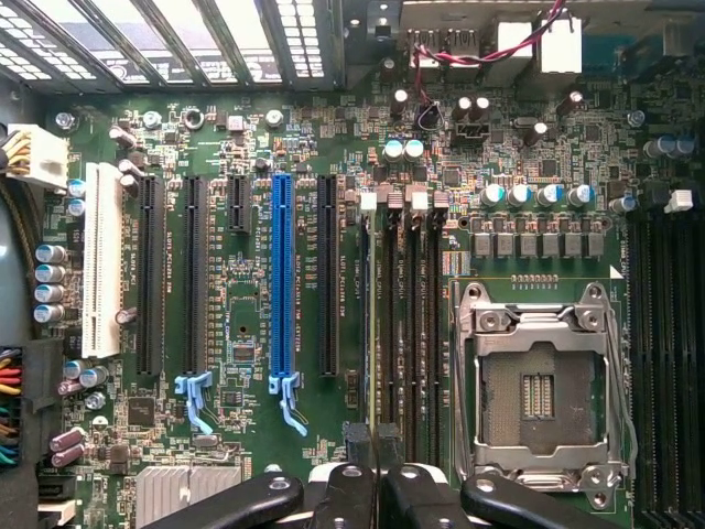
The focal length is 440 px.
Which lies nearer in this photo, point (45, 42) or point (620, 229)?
point (45, 42)

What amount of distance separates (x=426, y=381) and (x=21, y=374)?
0.17 metres

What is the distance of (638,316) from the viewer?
20.1 centimetres

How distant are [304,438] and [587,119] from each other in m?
0.20

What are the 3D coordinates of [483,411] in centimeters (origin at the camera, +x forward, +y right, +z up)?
(19.8, 6.0, -6.5)

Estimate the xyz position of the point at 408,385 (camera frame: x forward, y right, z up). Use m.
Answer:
(0.200, 0.026, -0.053)

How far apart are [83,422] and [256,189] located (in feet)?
0.45

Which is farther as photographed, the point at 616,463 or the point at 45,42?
the point at 616,463

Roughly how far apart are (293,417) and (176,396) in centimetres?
5.6

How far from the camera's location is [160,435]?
0.20 metres

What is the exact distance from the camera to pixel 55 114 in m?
0.21

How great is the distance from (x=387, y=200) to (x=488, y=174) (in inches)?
2.01

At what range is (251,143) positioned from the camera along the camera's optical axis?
0.21 metres

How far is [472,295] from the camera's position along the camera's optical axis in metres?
0.20

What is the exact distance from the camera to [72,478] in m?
0.20

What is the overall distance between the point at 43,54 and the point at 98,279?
0.10 m

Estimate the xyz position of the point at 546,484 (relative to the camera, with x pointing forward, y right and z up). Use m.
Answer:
(0.194, 0.088, -0.097)

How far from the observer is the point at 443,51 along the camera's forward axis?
19.5 centimetres

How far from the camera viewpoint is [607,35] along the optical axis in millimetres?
193

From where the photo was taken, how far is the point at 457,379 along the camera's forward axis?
0.655 ft

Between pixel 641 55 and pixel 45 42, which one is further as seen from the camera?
pixel 641 55
